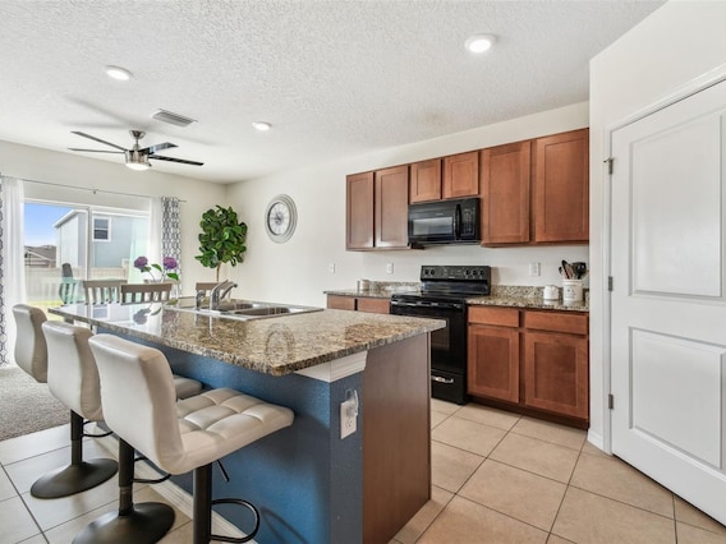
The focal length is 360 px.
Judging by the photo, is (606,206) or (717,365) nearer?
(717,365)

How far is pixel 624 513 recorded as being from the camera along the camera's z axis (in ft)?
5.59

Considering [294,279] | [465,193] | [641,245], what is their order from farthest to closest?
[294,279] → [465,193] → [641,245]

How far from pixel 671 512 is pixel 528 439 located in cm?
84

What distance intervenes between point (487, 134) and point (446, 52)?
55.3 inches

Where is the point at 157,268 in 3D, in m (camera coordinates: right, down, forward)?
(-2.84, -0.04, 5.17)

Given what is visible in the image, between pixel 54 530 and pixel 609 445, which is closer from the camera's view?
pixel 54 530

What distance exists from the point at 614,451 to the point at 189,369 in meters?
2.54

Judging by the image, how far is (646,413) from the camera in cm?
199

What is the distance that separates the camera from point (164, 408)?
1.06 meters

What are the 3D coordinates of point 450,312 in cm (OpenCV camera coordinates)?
(77, 35, 315)

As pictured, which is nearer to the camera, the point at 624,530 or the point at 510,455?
the point at 624,530

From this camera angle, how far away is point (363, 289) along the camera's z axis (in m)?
4.31

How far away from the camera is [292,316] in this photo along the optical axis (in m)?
2.04

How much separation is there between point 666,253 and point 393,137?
2.76 metres

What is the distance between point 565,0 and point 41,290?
19.3 ft

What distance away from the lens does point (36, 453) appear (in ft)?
7.72

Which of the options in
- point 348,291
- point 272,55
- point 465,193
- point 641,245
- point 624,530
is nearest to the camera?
point 624,530

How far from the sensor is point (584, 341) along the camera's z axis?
8.20 feet

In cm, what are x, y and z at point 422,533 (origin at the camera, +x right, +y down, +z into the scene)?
(27, 116, 160)

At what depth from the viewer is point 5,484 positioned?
2027 mm

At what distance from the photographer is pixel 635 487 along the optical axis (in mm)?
1909

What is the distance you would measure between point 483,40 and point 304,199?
3439mm
